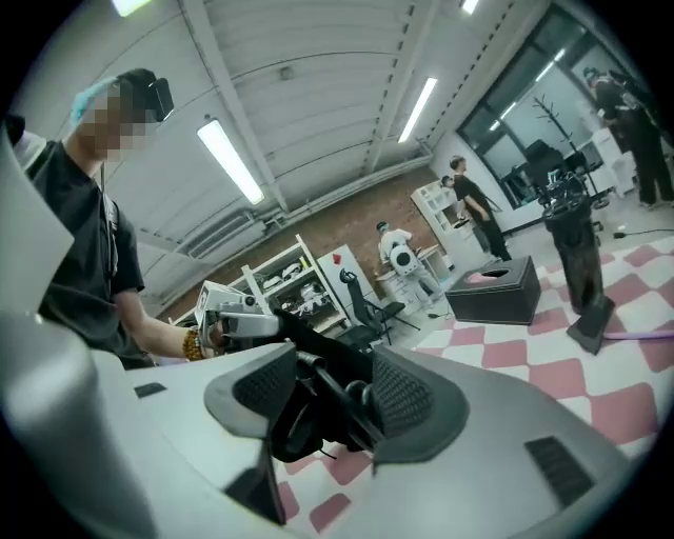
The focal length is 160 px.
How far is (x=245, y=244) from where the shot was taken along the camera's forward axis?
117.08 inches

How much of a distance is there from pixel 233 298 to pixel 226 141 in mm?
1608

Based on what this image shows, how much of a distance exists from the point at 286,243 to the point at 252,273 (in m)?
1.053

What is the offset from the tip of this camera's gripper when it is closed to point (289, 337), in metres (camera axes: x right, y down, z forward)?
(-0.046, 0.029, 0.068)

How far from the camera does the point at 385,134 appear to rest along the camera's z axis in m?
2.133

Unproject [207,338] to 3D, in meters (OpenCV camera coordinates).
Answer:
(-0.186, 0.104, 0.187)

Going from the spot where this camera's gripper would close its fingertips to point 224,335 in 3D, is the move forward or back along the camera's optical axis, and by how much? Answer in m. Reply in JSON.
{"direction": "forward", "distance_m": 0.087}

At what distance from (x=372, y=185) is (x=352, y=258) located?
2064 millimetres

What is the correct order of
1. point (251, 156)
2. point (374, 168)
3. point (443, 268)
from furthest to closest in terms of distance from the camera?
point (374, 168) → point (443, 268) → point (251, 156)

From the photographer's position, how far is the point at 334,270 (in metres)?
2.465

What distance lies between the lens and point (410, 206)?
332.6 cm

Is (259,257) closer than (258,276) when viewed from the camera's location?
No

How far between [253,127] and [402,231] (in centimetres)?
236.6

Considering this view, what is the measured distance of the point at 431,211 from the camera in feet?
9.921

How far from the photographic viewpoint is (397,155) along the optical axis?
10.174ft

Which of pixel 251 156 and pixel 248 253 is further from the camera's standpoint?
pixel 248 253

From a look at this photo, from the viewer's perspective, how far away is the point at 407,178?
11.316ft

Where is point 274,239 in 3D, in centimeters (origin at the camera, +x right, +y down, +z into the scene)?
(-127.2, -59.8, 321.2)

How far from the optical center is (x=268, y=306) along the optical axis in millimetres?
2326

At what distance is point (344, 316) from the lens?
2.258 m

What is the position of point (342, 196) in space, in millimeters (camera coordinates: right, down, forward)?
(166, -1470, 3105)

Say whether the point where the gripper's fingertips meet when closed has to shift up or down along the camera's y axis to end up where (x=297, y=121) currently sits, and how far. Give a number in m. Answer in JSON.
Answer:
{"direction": "up", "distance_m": 1.857}

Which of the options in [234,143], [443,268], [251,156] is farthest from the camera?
[443,268]

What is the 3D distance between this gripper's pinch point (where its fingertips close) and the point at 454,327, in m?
0.424

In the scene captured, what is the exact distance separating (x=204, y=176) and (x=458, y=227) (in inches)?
165.28

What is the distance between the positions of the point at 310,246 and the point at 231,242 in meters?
1.525

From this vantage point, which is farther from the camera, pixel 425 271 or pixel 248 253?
pixel 248 253
